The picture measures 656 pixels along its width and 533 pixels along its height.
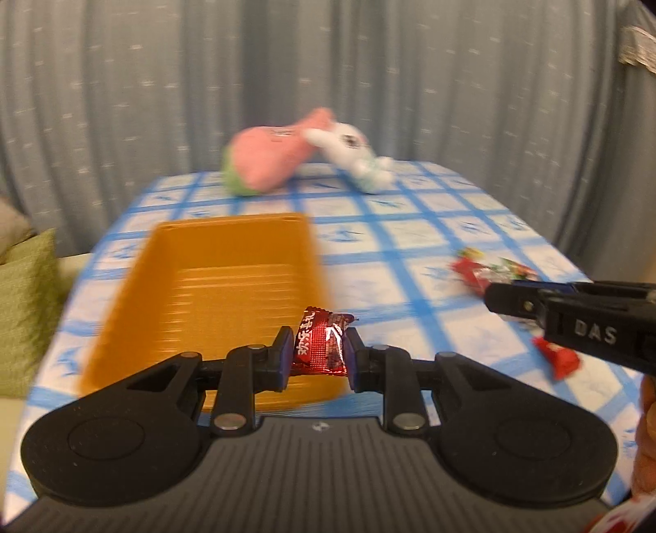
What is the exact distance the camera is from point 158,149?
0.72 metres

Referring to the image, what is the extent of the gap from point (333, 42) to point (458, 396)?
2.603ft

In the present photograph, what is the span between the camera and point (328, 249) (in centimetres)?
44.6

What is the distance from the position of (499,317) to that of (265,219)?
0.33 meters

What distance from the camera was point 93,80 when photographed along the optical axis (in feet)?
1.83

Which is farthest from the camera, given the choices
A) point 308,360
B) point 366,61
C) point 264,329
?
point 366,61

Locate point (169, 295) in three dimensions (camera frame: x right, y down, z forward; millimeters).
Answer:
(-190, 46, 353)

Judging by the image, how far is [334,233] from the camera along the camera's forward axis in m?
0.48

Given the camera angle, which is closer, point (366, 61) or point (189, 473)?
point (189, 473)

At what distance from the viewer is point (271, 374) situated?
95 mm

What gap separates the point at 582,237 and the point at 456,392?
1.61m

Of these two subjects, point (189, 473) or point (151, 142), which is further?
point (151, 142)

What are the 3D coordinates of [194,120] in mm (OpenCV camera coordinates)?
(-335, -371, 710)

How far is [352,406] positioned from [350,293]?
6.02 inches

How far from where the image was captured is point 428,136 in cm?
85.4

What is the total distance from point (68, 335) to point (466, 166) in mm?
1097

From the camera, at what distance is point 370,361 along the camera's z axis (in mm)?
101

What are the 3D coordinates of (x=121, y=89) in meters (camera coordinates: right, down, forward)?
(-0.531, -0.457, 0.599)

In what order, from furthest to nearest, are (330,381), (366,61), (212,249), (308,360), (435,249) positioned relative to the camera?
(366,61)
(435,249)
(212,249)
(330,381)
(308,360)

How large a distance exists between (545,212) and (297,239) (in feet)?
3.84

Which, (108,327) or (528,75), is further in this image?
(528,75)

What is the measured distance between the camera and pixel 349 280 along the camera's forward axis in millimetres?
390

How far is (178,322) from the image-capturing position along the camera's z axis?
1.057 feet
